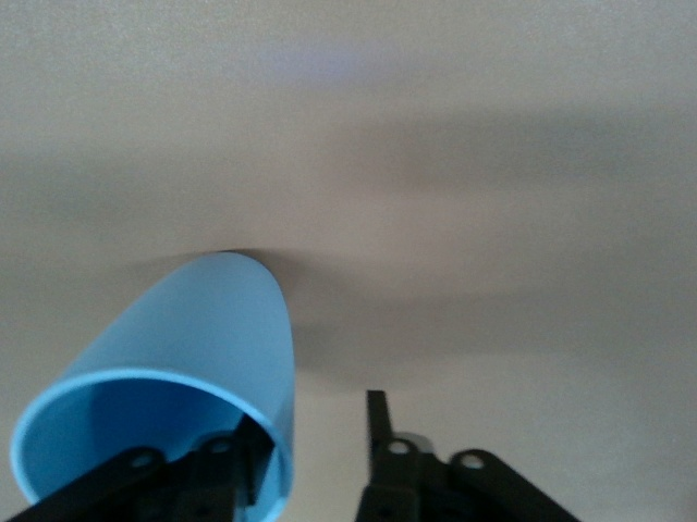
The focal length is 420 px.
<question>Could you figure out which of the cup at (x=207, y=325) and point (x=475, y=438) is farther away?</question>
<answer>point (x=475, y=438)</answer>
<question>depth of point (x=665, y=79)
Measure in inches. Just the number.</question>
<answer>6.9</answer>
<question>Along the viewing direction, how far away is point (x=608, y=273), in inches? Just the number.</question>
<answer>8.4</answer>
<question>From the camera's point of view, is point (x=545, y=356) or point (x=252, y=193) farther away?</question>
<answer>point (x=545, y=356)</answer>
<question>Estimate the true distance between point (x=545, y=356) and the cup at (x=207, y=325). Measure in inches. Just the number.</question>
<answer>7.3</answer>
